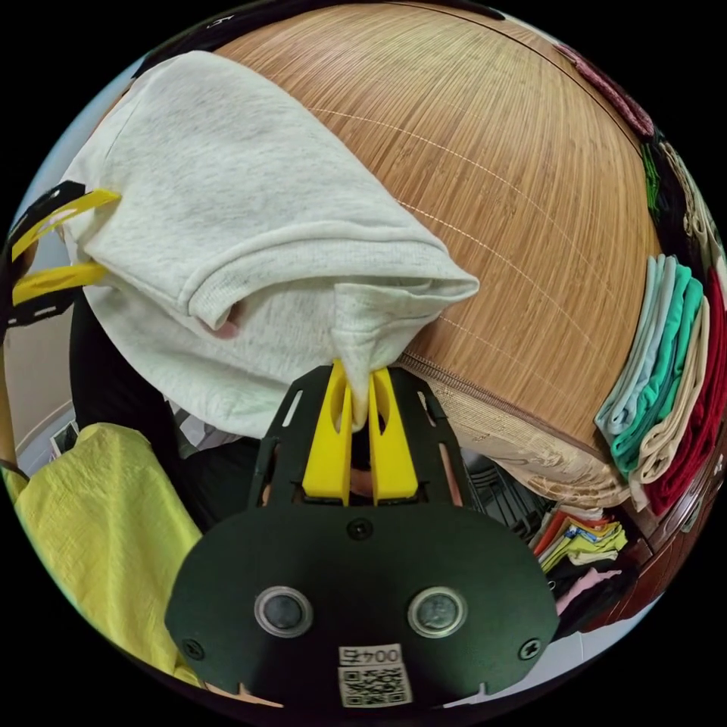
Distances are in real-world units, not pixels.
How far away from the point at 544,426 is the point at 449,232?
243mm

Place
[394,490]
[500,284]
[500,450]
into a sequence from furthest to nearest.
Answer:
[500,450] > [500,284] > [394,490]

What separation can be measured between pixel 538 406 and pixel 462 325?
14.1 cm

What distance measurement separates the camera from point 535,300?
15.2 centimetres

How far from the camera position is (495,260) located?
0.14 meters

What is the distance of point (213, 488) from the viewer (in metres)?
0.25

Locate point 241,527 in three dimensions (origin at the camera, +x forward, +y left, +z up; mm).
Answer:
(42, 33, -43)

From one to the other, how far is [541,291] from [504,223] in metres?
0.07

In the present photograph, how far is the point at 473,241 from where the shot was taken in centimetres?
13.9

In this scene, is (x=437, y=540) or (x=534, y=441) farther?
(x=534, y=441)

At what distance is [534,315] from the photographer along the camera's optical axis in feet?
0.52

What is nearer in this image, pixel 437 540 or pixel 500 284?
pixel 437 540

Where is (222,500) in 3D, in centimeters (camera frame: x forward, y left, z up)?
(23.1, 20.2, -19.2)

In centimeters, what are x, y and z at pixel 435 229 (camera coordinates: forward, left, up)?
(13.8, -5.7, 10.7)

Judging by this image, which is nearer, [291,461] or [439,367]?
[291,461]

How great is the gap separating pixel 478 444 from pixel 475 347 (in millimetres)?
122

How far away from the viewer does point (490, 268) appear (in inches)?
5.75

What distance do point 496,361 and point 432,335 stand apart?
0.07 meters

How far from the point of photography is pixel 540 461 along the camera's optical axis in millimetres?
218

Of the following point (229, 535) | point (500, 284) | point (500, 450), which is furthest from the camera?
point (500, 450)

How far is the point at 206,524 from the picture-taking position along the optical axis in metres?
0.20

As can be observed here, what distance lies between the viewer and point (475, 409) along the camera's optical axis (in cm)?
19.1

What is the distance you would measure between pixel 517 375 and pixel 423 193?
0.19 metres
